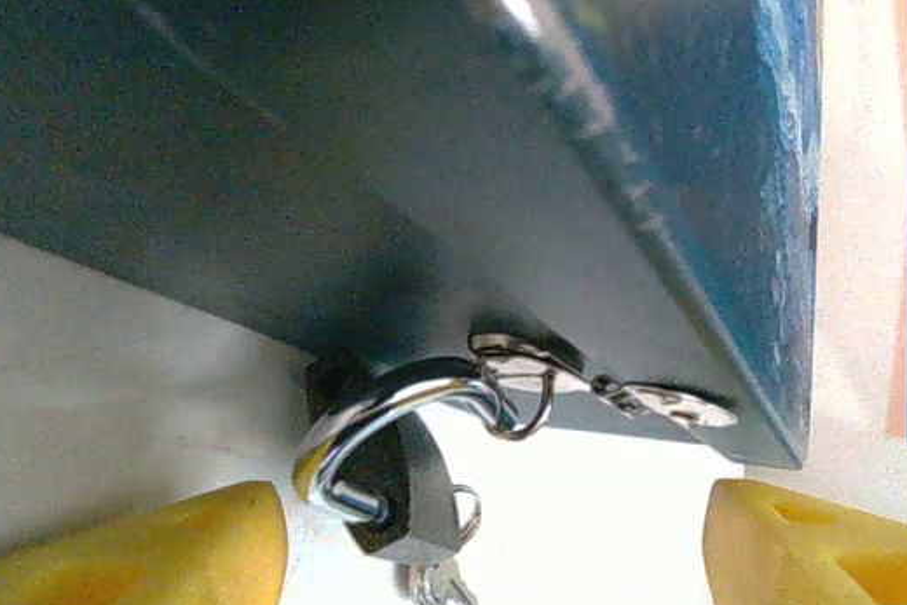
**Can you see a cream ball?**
No.

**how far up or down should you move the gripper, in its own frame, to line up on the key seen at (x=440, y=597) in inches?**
Down: 2.4in.

